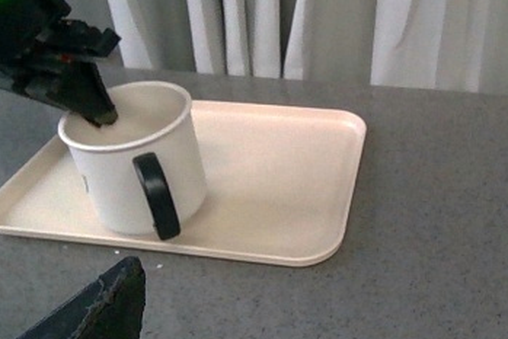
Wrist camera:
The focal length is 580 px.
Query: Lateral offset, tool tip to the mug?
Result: Seen from the wrist camera, the mug is offset from the fingertips by 14.7 centimeters left.
